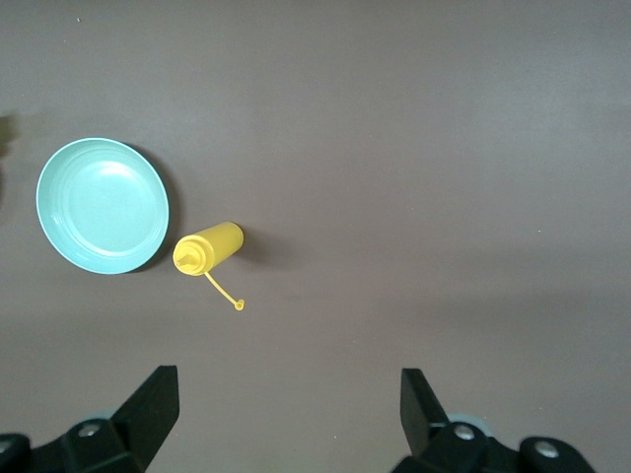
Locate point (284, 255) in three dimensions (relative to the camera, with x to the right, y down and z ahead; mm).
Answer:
(-50, 26, 573)

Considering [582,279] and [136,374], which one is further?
[136,374]

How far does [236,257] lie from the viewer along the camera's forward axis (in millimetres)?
578

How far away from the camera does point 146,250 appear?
565 mm

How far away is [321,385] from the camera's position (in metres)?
0.606

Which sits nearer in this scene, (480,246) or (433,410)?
(433,410)

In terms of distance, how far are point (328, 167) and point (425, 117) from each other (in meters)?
0.150

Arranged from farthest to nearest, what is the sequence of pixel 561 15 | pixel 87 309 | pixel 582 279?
pixel 87 309 > pixel 582 279 > pixel 561 15

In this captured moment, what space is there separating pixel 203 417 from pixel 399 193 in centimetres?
48.2

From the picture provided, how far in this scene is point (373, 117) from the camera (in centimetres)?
53.1

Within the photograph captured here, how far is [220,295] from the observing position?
59.0 cm

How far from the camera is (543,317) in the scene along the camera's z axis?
565 mm

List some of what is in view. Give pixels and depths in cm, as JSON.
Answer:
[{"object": "mint-green plate", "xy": [102, 205], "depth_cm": 57.0}, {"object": "yellow squeeze bottle", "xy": [209, 246], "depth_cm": 43.6}]

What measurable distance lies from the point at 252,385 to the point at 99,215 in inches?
14.04

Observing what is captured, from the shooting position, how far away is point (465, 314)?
0.571 m

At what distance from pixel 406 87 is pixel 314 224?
0.230 meters

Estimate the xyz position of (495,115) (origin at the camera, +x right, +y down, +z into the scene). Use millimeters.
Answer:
(244, -168, 521)

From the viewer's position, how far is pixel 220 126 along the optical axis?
54.6 cm
